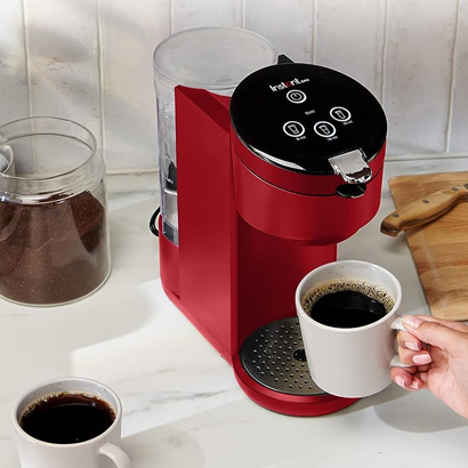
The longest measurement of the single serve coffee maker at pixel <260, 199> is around 30.6 centimeters.
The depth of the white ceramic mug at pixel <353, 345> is 118.0 centimeters.
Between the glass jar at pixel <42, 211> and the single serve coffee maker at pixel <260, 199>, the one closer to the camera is the single serve coffee maker.
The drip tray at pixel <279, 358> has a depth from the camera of 129.9 centimeters.
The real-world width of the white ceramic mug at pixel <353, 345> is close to 7.8 centimeters.
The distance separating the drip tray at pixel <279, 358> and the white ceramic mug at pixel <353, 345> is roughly 13.4 centimeters.
